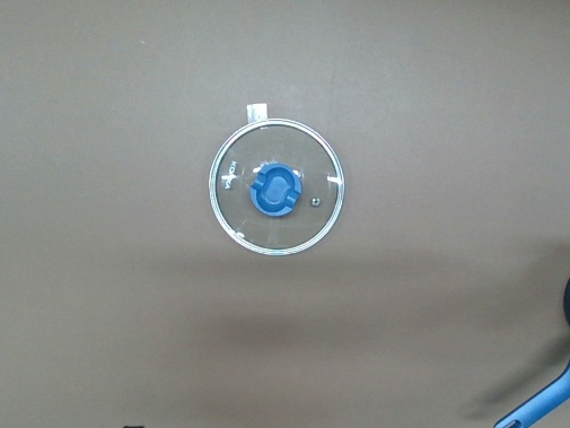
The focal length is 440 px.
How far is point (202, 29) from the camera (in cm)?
51.6
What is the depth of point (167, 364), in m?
0.615
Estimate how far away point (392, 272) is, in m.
0.592
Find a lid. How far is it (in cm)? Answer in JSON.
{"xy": [277, 188], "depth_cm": 52.1}
